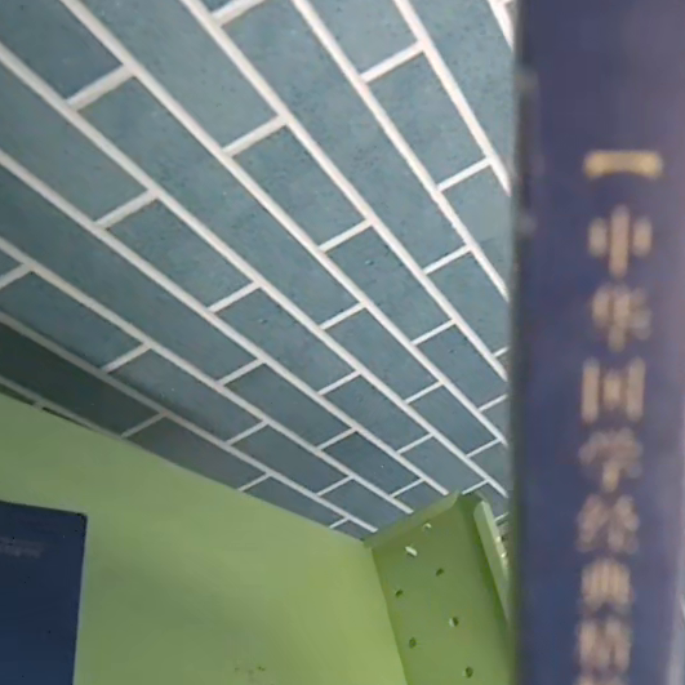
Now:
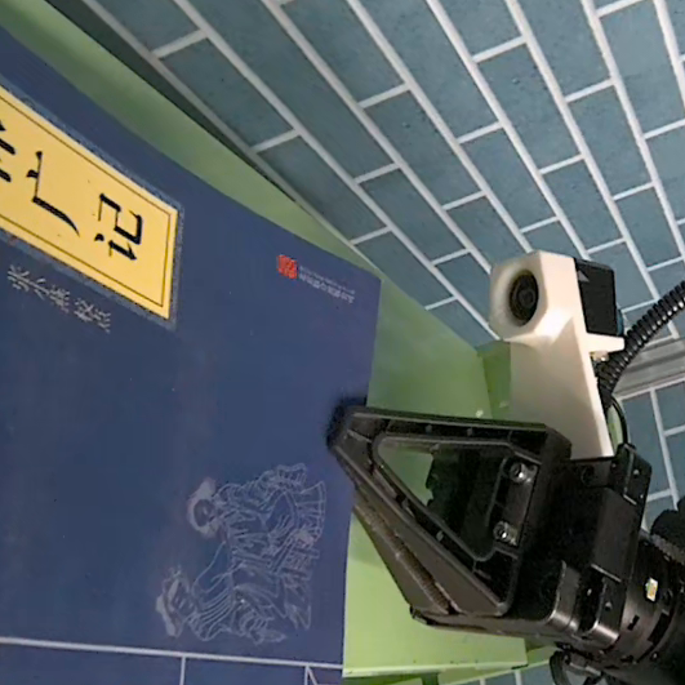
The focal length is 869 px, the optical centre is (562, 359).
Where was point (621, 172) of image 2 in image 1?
[494, 329]
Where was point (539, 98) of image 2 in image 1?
[396, 274]
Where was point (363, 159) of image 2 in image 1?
[221, 361]
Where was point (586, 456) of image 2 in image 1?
moved
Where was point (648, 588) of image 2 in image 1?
out of view
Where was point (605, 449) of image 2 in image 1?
moved
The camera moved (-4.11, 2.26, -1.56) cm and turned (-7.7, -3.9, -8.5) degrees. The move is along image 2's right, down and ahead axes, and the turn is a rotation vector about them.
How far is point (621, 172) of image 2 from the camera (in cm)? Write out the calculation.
Same point in image 1: (494, 329)
Lens distortion: small, but non-square pixels can throw off triangulation
Estimated depth ~ 68.0 cm
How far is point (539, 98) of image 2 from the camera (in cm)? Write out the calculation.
Same point in image 1: (396, 274)
Lens distortion: small, but non-square pixels can throw off triangulation
Estimated depth ~ 59.0 cm
